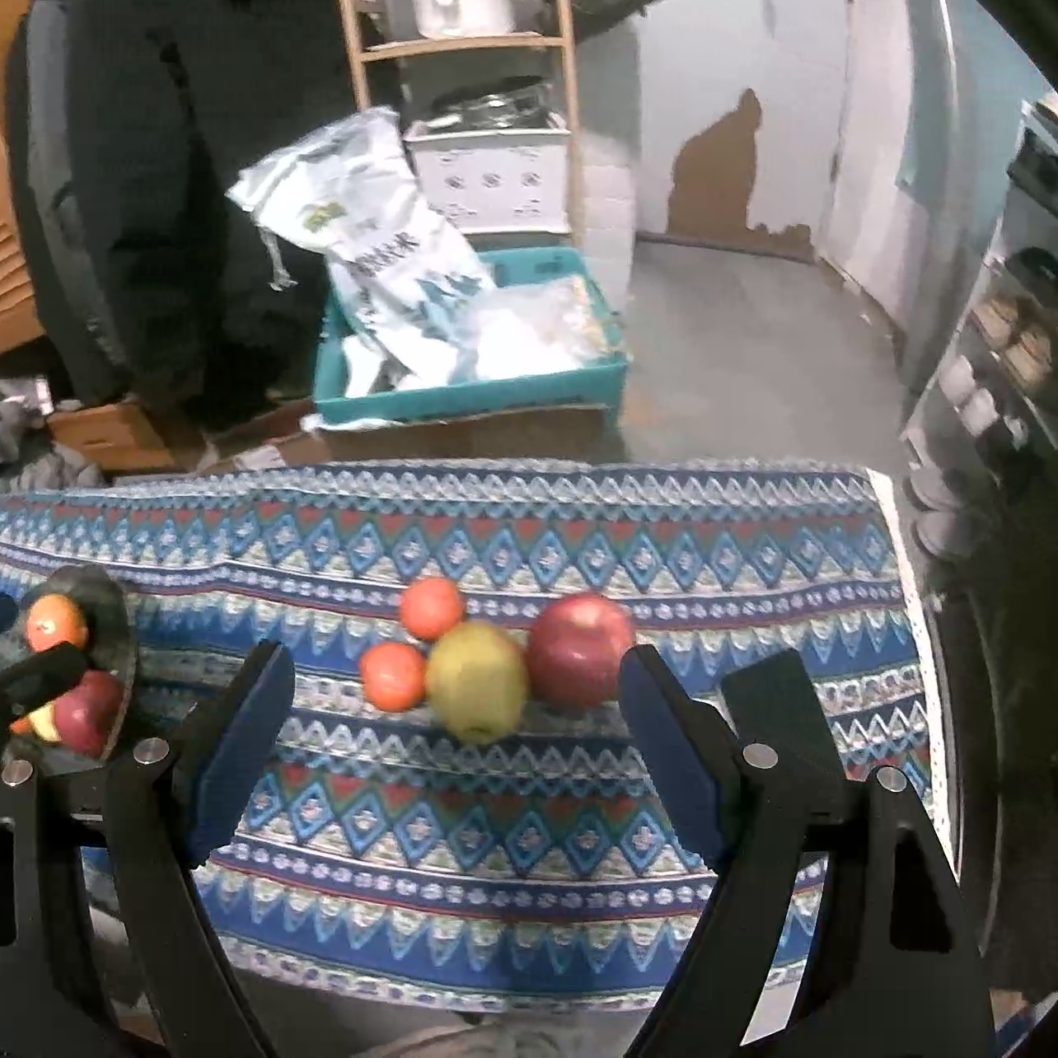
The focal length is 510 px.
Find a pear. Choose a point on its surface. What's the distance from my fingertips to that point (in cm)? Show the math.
Where the fingertips would meet: at (457, 660), depth ≈ 12.9 cm
Pear: at (476, 680), depth ≈ 28.3 cm
Forward = object depth - fingertip depth = 28.3 - 12.9 = 15.4 cm
Right of the fingertips ≈ 1.2 cm
Down from the fingertips ≈ 5.5 cm
Distance = √(forward² + right² + down²) = √(15.4² + 1.2² + 5.5²) = 16.4 cm
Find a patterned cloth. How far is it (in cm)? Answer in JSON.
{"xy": [399, 863], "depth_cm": 27.2}
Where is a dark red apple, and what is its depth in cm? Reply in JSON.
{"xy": [87, 709], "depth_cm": 29.3}
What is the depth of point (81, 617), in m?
0.387
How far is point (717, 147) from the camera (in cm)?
106.8
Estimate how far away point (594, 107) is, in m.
0.723
